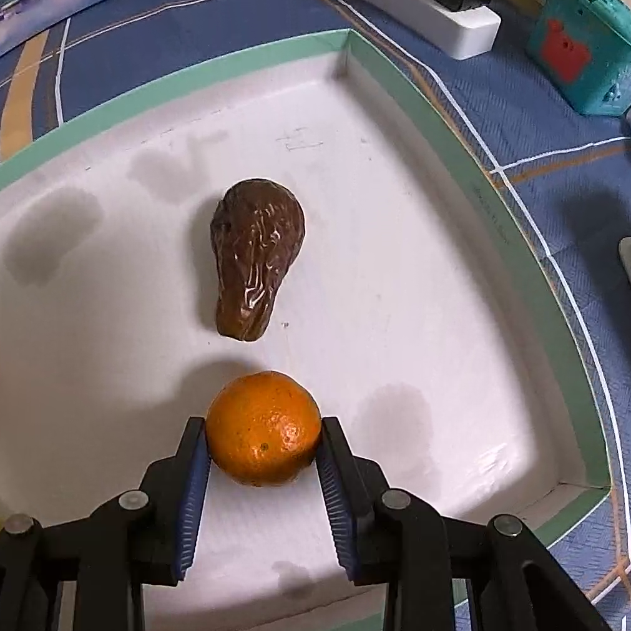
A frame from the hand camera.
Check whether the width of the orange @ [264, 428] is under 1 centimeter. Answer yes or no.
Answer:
no
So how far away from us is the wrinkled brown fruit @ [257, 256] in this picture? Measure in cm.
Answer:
11.8 centimeters
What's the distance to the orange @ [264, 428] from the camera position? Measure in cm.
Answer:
10.4 centimeters
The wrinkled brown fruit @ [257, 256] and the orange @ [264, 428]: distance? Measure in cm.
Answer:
5.2 centimeters
